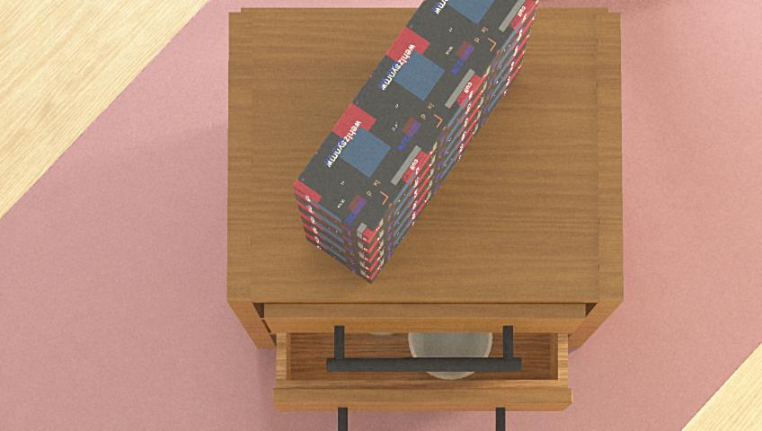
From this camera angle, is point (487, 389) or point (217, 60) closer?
point (487, 389)

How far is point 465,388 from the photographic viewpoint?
2.21 meters

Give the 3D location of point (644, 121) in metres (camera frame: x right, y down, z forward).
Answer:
(0.243, -0.086, 2.536)

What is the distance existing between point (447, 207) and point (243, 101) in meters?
0.17

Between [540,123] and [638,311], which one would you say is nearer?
[540,123]

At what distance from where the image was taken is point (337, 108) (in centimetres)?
205.9

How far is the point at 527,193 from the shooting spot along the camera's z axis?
205.1 cm

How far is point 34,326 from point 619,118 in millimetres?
695

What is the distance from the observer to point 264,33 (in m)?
2.07

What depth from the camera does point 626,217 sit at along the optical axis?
252.5cm

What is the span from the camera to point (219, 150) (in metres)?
2.53

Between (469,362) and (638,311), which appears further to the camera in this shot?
(638,311)

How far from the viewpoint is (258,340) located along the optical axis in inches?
95.40

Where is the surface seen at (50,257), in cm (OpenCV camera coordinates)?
(-30.2, 3.8, 252.2)

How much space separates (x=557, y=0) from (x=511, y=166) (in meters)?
0.53

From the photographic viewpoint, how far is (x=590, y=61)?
2063mm

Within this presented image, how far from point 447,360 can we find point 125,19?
131.5 centimetres
